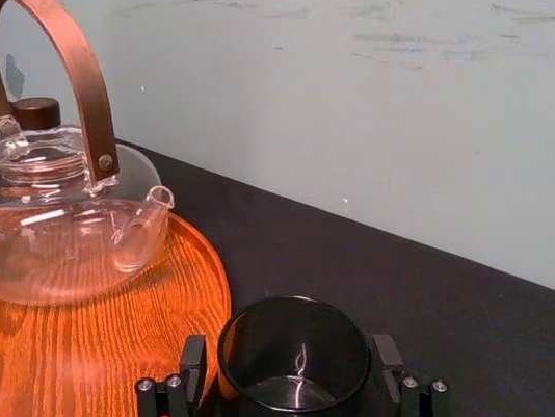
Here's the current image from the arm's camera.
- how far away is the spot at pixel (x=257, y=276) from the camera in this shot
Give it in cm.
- 31.6 centimetres
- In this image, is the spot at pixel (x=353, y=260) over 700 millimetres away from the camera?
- Nope
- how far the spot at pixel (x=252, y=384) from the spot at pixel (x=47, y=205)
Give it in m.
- 0.162 metres
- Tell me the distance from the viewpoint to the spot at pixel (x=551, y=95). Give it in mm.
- 279 millimetres
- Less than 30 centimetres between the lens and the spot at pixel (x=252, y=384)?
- Yep
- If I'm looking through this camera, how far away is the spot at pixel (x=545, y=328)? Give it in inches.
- 10.8 inches
